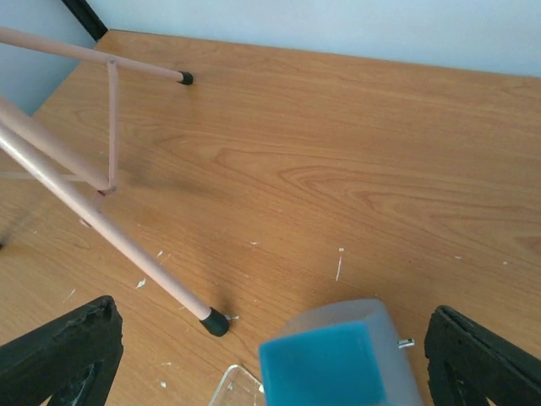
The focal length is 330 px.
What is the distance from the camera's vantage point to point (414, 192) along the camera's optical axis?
12.98 inches

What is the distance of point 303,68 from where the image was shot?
0.455m

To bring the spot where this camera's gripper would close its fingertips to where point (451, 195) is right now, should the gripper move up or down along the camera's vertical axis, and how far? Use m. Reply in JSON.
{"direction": "up", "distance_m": 0.038}

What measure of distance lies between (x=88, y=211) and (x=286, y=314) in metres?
0.193

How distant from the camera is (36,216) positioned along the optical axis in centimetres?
46.8

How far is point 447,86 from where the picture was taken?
0.376 m

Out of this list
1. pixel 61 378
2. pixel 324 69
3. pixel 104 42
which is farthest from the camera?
pixel 104 42

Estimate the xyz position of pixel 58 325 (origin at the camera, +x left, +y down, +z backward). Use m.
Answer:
(0.046, 0.027, -0.072)

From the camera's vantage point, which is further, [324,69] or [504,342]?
[324,69]

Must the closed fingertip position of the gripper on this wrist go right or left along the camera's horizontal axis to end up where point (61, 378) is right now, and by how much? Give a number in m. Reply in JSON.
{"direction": "left", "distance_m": 0.042}

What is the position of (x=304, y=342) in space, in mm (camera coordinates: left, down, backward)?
(-12, 47, -111)

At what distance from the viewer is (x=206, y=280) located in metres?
0.349

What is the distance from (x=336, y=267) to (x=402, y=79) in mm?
246

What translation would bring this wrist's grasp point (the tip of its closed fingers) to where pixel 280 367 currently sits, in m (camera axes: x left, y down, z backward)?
(-0.002, 0.023, -0.014)

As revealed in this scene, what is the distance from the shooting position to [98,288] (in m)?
0.383

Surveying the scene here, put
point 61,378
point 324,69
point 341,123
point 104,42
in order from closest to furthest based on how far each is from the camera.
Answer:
point 61,378 < point 341,123 < point 324,69 < point 104,42

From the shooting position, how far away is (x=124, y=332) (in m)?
0.347

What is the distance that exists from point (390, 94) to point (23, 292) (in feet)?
1.688

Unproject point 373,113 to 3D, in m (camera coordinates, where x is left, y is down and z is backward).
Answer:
(-0.121, -0.103, -0.388)

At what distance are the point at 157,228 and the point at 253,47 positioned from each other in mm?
310

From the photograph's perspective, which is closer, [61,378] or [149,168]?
[61,378]

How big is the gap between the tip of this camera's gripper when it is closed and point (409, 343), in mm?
219

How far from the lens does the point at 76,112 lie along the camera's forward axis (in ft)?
1.850

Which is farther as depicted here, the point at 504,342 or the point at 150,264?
the point at 150,264

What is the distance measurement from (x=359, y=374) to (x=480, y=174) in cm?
29.1

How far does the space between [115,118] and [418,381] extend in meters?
0.395

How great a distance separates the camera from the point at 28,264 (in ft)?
1.412
